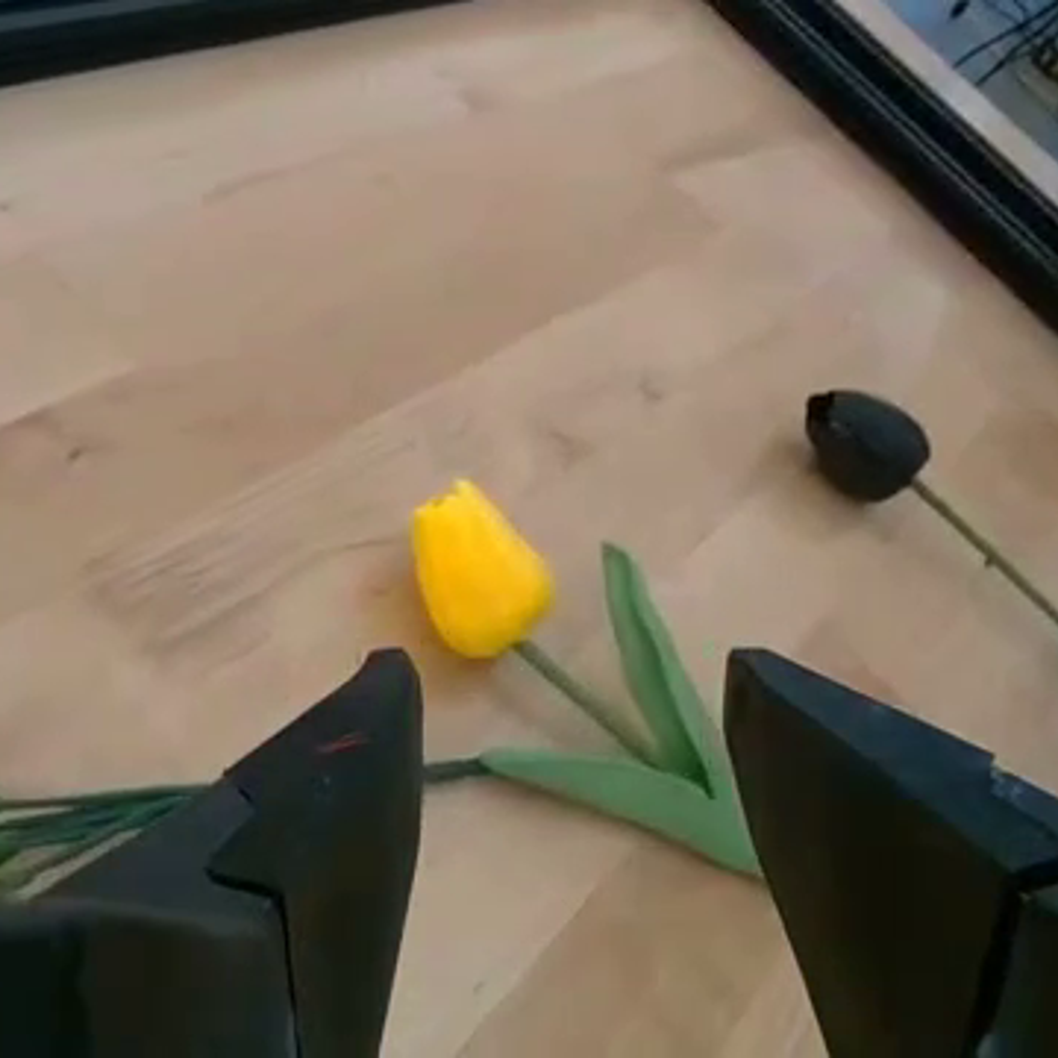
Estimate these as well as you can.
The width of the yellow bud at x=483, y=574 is 3 centimeters.
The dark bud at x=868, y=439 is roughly 4 centimeters across.
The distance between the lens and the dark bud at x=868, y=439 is 34 centimeters.
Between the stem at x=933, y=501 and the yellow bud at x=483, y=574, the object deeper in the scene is the stem.
